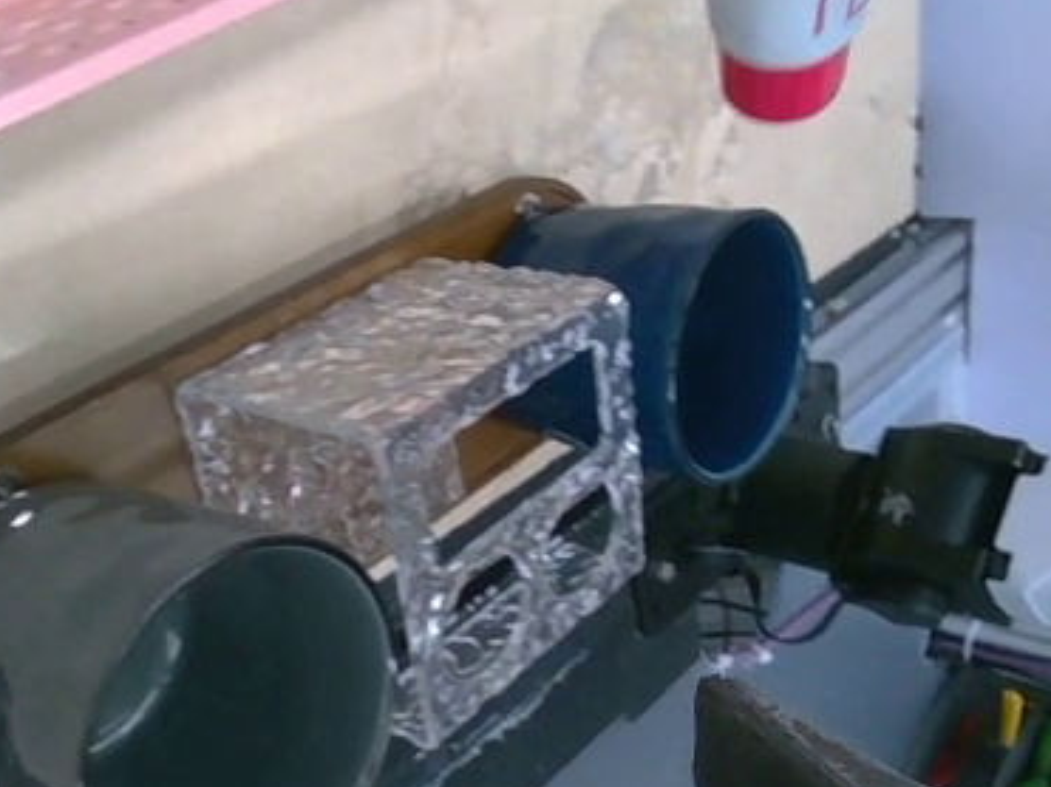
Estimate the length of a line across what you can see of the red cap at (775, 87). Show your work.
Real span ≈ 2.4 cm
Edge pixels: (723, 91), (842, 83)
Apparent span = √((842 − 723)² + (91 − 83)²) = 119 px
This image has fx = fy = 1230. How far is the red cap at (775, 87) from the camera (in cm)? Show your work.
Depth = focal length × real span ÷ apparent span = 1230 × 2.4 ÷ 119 = 24.8 cm
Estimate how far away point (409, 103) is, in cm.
42.0
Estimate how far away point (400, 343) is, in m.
0.33
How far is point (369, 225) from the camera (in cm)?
41.9
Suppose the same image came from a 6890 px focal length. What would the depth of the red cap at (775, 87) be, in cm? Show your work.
Depth = focal length × real span ÷ apparent span = 6890 × 2.4 ÷ 119 = 139.0 cm
